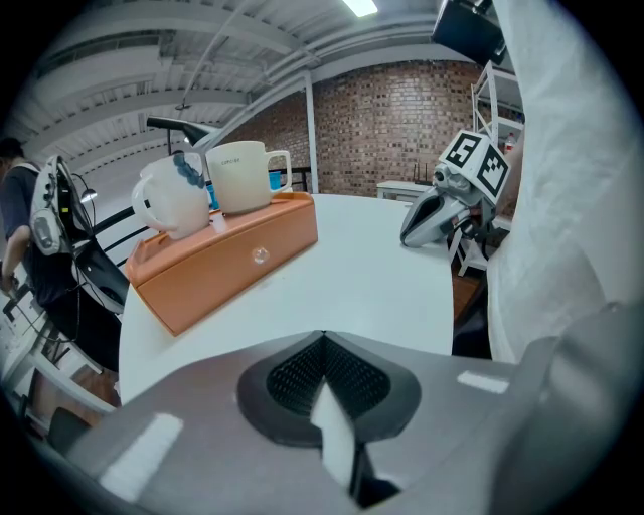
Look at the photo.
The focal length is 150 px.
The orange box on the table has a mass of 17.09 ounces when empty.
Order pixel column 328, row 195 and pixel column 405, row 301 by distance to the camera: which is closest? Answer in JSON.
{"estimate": "pixel column 405, row 301"}
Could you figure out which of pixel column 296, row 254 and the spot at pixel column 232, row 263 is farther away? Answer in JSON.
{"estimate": "pixel column 296, row 254"}
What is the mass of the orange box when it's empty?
17.09 ounces
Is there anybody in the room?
Yes, at the left.
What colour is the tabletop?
The tabletop is white.
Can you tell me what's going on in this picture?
A gripper is held in front of a table with two mugs sitting on an orange box, while another gripper with black-and-white markers is off to the right and a person stands at the left in a room with a brick wall.
